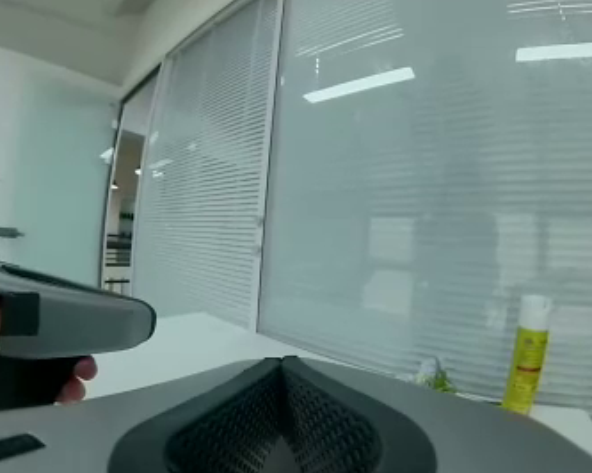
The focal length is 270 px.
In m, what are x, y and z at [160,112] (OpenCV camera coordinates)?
(-0.848, -0.766, 1.477)

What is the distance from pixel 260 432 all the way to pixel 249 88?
113.3 centimetres

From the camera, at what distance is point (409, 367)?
0.595 meters

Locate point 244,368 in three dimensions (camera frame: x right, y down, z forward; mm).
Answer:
(-20, 52, 99)

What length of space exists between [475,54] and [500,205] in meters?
0.381

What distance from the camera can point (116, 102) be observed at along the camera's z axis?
2.025 m

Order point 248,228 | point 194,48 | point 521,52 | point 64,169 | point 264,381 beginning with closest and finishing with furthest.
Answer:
point 264,381 < point 521,52 < point 248,228 < point 194,48 < point 64,169

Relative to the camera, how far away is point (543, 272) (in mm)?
435

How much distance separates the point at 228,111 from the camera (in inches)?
41.69

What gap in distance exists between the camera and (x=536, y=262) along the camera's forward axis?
445 millimetres

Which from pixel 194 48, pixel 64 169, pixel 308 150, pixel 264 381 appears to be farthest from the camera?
pixel 64 169

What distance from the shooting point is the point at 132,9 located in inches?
77.05

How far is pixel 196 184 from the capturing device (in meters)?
1.155

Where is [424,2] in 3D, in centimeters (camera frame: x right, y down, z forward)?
(37.3, -66.9, 57.4)

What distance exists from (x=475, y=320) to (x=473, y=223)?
0.214 meters

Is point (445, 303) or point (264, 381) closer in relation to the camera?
point (264, 381)

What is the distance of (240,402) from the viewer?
3.20 inches

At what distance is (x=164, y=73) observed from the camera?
1502 mm

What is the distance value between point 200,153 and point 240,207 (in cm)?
41.2

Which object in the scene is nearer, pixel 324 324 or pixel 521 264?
pixel 521 264

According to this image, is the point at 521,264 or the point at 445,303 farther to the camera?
the point at 445,303

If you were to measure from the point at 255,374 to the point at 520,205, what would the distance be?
2.040 ft

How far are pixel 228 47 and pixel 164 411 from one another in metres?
1.461
